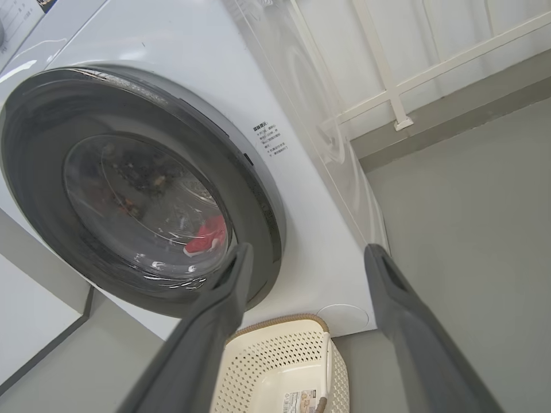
For this photo, is the cream basket @ <276, 367> or the white washing machine @ <299, 189> closer to the camera?
Answer: the white washing machine
Please compare the white railing @ <392, 86> and the spot at <201, 246> and say which is nearer to the camera.
Answer: the spot at <201, 246>
Say which is more distant from the camera: the spot at <526, 174> or the spot at <339, 293>.
Answer: the spot at <526, 174>
Is the spot at <311, 393> nearer to the point the photo was taken from than the spot at <440, 231>? Write 1 for yes and 0 for no.
Answer: 1
